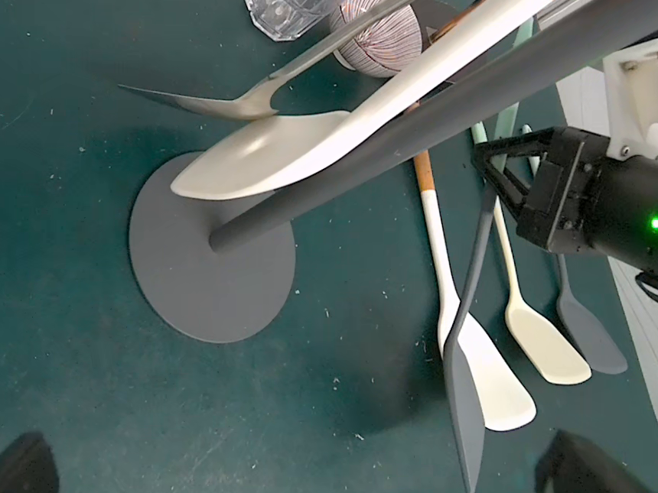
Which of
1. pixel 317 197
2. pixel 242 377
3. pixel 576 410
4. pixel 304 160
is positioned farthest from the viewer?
pixel 576 410

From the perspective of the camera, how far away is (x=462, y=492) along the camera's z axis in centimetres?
49.3

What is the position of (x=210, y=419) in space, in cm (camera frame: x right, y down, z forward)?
(-8.1, 10.7, 36.2)

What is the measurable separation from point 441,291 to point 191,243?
0.266m

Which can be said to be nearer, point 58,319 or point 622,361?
point 58,319

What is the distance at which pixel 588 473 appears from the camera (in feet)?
0.308

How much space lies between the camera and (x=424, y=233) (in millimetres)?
548

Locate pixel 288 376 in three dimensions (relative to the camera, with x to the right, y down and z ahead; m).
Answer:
(-0.033, 0.090, 0.407)

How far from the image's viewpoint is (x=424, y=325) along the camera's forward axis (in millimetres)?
513

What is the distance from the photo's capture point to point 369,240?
49.5cm

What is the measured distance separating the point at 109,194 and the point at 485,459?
408 mm

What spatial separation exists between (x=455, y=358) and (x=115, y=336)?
26.2 centimetres

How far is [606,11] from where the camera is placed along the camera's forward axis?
16.7 centimetres

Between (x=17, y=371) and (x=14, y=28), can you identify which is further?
(x=14, y=28)

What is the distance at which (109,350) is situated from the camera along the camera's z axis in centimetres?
33.0

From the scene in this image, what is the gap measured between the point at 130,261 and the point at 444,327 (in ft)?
0.992

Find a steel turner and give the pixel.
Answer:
(213,102)

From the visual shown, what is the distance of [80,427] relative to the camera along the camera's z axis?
1.020 ft
